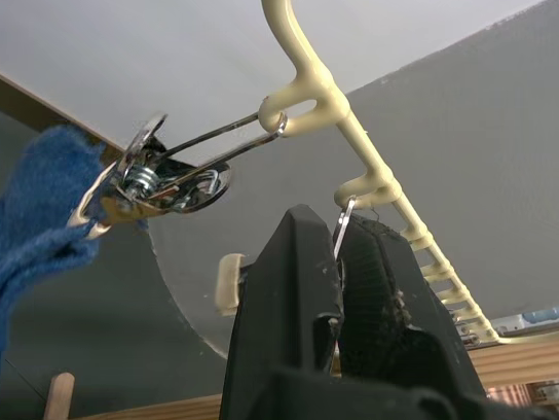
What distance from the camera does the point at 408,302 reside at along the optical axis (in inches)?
2.65

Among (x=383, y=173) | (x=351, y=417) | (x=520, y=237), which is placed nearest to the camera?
(x=351, y=417)

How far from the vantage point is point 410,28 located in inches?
29.53

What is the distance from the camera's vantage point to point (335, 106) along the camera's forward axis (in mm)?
95

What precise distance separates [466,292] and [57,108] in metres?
0.902

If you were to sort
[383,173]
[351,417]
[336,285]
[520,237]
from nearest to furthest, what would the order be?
[351,417] → [336,285] → [383,173] → [520,237]

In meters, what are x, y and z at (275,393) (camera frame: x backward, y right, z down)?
(-0.046, 0.000, 0.021)

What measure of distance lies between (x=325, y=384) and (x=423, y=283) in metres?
0.034

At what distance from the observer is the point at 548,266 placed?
0.586 m

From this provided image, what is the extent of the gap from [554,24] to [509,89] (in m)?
0.128

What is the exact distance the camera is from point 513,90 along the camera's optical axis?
2.228 ft

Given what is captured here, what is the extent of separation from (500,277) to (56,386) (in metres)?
0.800

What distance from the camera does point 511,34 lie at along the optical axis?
688 millimetres

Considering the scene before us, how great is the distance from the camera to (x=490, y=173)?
2.226 ft

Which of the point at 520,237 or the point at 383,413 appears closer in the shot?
the point at 383,413

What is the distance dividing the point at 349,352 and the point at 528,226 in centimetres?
67.6

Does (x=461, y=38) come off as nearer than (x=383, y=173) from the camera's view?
No

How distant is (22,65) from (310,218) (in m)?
0.872

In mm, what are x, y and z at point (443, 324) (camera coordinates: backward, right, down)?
(-68, 29, 20)

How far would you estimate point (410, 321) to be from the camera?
0.063 meters

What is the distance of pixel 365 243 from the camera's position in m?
0.081

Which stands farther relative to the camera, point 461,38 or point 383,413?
point 461,38

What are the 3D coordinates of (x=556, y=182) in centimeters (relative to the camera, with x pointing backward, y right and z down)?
(-61.1, 44.3, -4.3)
